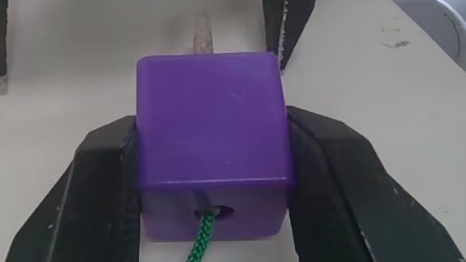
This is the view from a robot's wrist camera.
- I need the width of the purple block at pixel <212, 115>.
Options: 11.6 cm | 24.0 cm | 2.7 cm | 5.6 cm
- 2.7 cm
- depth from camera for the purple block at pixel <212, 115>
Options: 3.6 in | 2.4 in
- 3.6 in
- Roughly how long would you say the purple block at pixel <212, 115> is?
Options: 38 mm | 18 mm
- 38 mm
